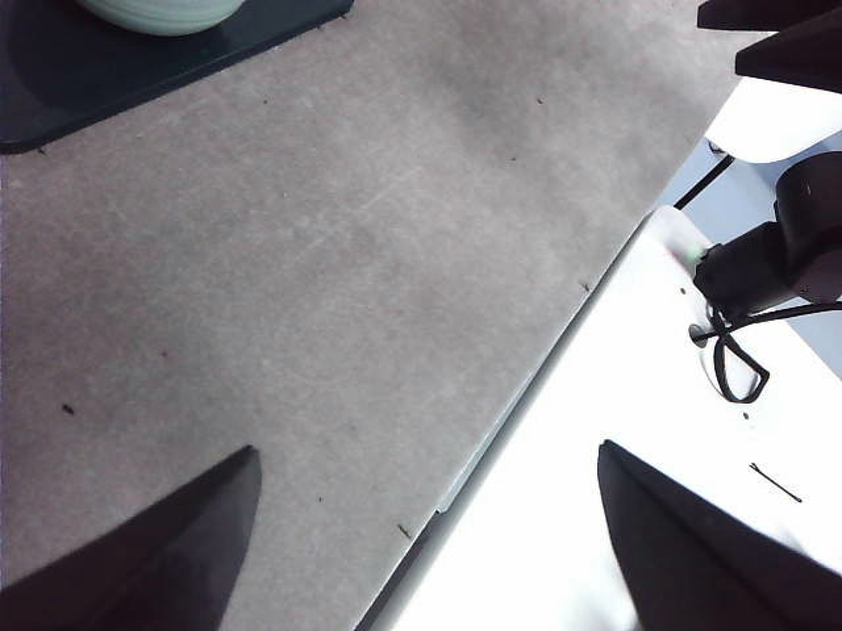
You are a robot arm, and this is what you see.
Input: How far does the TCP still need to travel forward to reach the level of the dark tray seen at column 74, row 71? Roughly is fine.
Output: Looks like 8 in.
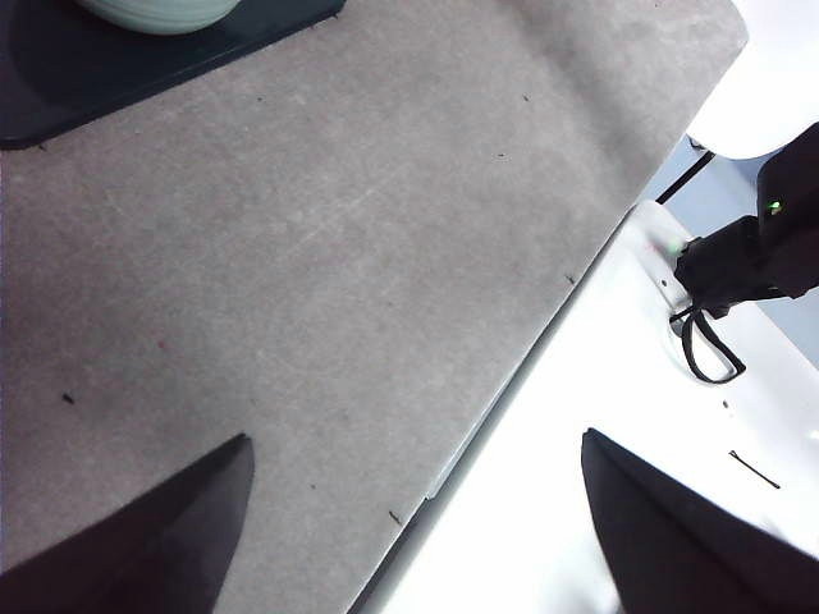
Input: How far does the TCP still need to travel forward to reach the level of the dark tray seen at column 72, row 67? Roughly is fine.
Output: Looks like 8 in.
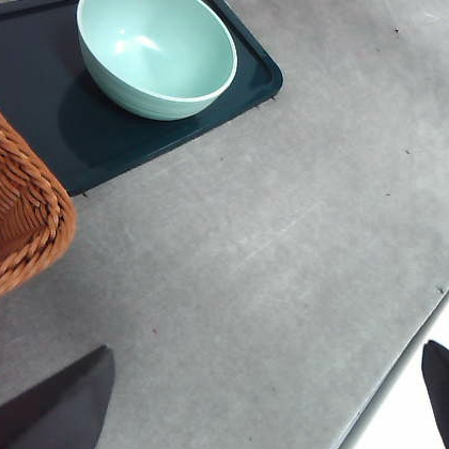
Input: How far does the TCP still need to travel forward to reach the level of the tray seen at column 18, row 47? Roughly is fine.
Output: Looks like 12 in.
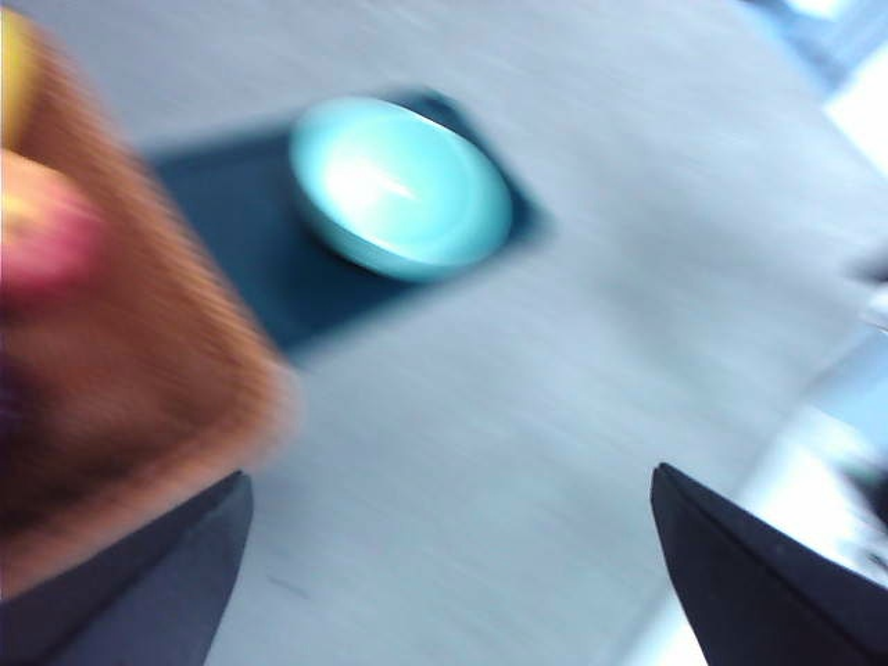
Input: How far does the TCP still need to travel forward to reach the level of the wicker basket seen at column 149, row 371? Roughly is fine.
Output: Looks like 7 in.
